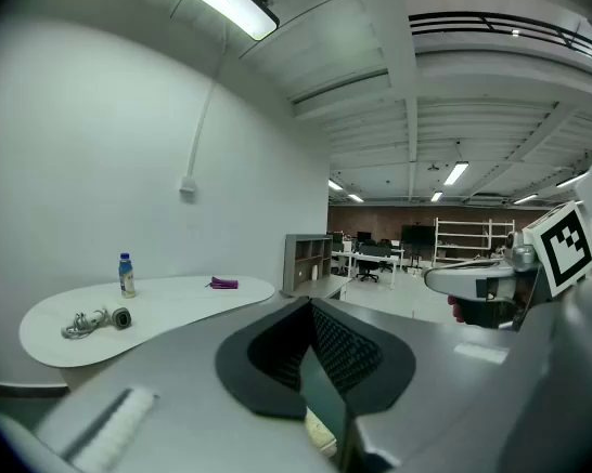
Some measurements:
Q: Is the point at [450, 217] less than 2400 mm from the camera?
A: Nope
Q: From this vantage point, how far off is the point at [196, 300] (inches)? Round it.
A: 28
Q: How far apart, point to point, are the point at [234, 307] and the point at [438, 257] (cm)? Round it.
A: 708
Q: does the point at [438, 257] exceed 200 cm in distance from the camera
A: Yep
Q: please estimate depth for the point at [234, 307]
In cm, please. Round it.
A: 70
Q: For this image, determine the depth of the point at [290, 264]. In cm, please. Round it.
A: 178
